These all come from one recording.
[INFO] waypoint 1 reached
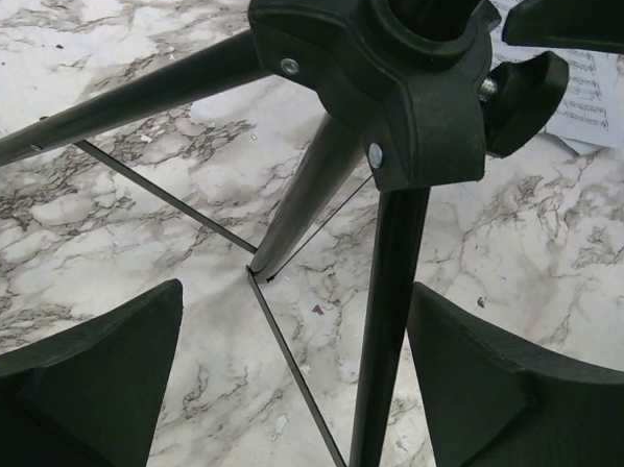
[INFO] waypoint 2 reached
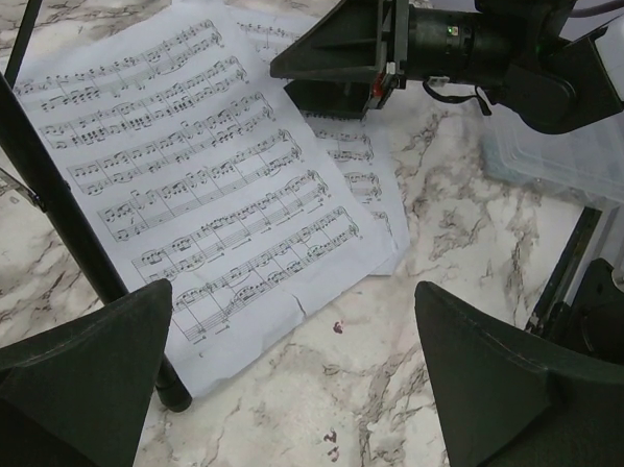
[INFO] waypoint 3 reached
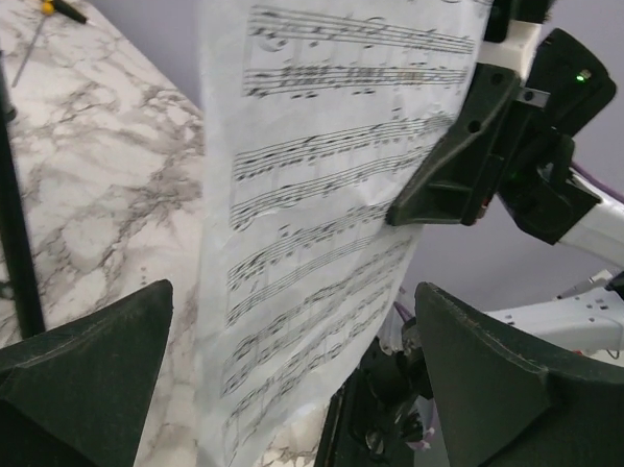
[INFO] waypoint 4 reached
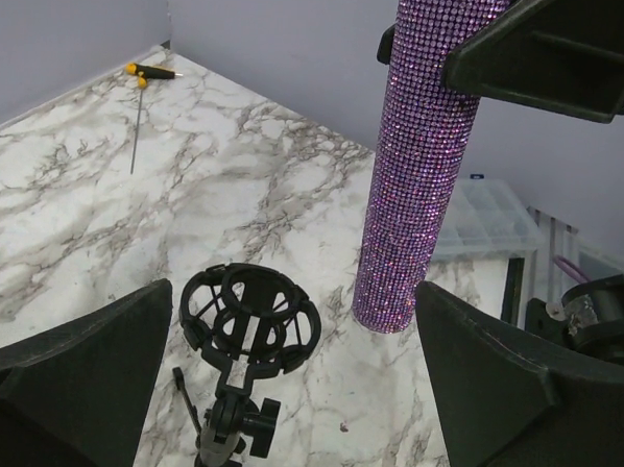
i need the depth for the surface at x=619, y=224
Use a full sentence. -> The surface at x=619, y=224 is at a depth of 66 cm.
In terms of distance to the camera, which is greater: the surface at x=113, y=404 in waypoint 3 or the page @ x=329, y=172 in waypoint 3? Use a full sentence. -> Comparing the surface at x=113, y=404 in waypoint 3 with the page @ x=329, y=172 in waypoint 3, the object at greater depth is the page @ x=329, y=172 in waypoint 3.
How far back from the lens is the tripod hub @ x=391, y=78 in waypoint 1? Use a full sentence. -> Relative to the camera, the tripod hub @ x=391, y=78 in waypoint 1 sits at a depth of 9 cm.
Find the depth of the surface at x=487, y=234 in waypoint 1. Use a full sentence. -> The distance between the lens and the surface at x=487, y=234 in waypoint 1 is 39 cm.
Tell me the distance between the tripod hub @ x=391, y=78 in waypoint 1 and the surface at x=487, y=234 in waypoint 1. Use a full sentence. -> Measured point to point, the tripod hub @ x=391, y=78 in waypoint 1 and the surface at x=487, y=234 in waypoint 1 are 34 cm apart.
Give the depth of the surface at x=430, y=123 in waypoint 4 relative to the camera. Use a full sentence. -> The surface at x=430, y=123 in waypoint 4 has a depth from the camera of 17 cm.
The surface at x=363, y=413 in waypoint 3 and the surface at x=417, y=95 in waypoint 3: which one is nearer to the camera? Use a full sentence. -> Of the surface at x=363, y=413 in waypoint 3 and the surface at x=417, y=95 in waypoint 3, the lower depth value goes to the surface at x=417, y=95 in waypoint 3.
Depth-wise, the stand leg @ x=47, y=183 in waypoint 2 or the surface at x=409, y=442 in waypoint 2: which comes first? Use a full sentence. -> Comparing the stand leg @ x=47, y=183 in waypoint 2 with the surface at x=409, y=442 in waypoint 2, the nearer to the camera is the stand leg @ x=47, y=183 in waypoint 2.
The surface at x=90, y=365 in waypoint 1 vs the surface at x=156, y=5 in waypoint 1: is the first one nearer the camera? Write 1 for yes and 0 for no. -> 1
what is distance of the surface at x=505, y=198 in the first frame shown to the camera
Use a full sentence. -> Measured from the camera, the surface at x=505, y=198 in the first frame shown is 41 cm away.
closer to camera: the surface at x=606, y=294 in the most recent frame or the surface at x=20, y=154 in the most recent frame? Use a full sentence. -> Between the surface at x=606, y=294 in the most recent frame and the surface at x=20, y=154 in the most recent frame, the one closer to the camera is the surface at x=606, y=294 in the most recent frame.
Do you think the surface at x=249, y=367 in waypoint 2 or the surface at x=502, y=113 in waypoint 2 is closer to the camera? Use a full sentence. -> Of the surface at x=249, y=367 in waypoint 2 and the surface at x=502, y=113 in waypoint 2, the camera is closer to the surface at x=249, y=367 in waypoint 2.
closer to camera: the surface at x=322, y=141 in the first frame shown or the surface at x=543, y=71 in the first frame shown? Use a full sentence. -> Depth-wise, of the surface at x=322, y=141 in the first frame shown and the surface at x=543, y=71 in the first frame shown, the nearer is the surface at x=543, y=71 in the first frame shown.
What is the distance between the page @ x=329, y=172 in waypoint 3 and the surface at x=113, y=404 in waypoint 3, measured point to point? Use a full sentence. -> The distance of the page @ x=329, y=172 in waypoint 3 from the surface at x=113, y=404 in waypoint 3 is about 11 cm.
